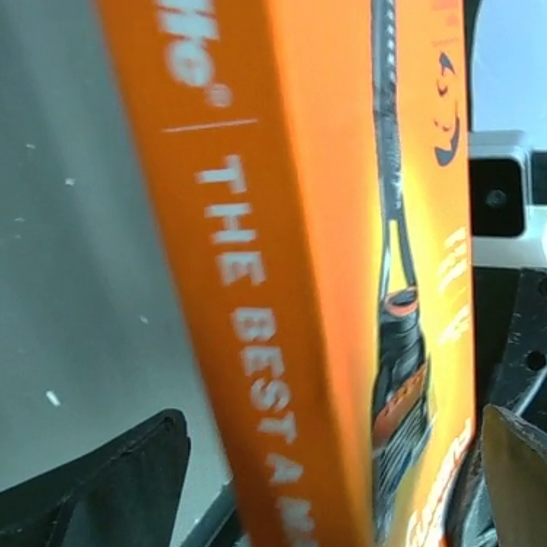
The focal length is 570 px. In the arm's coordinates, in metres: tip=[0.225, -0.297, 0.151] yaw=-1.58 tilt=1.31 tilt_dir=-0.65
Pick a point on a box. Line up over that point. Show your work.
Box: pixel (299, 124)
Where the gripper would land: (332, 421)
Offset right in the image: about -0.072 m
Offset up in the image: about 0.046 m
Image right, in the arm's axes = (cos(yaw), sin(yaw)) = (cos(-1.58), sin(-1.58)) = (-0.009, -1.000)
Image up, in the arm's axes = (-sin(yaw), cos(yaw)) = (1.000, -0.009)
Move = offset right * image right + offset up * image up = -0.072 * (-0.009, -1.000) + 0.046 * (1.000, -0.009) = (0.047, 0.072) m
New position = tip + move = (0.225, -0.297) + (0.047, 0.072) = (0.272, -0.225) m
Length of the move = sqrt(0.047^2 + 0.072^2) = 0.086 m
Lined up to begin with (within 0.02 m)? 0.086 >= 0.02, so no
